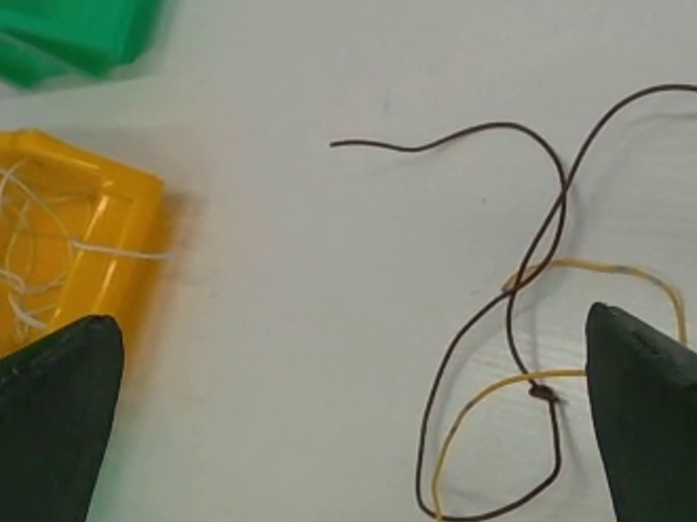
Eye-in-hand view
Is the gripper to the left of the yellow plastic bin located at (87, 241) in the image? no
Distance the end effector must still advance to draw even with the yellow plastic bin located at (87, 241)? 17.0 centimetres
